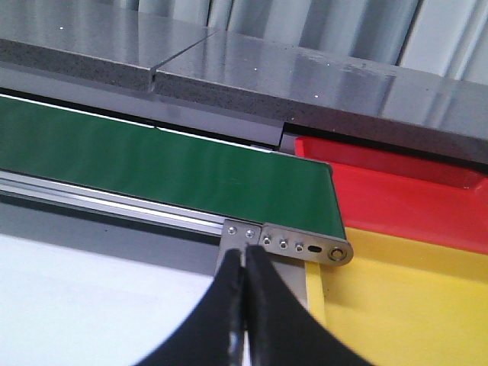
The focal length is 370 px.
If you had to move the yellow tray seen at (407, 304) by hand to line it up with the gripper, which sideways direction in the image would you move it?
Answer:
left
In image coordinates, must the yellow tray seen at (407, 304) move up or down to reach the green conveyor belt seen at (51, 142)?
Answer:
up
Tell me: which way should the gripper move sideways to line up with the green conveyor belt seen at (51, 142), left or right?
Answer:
left
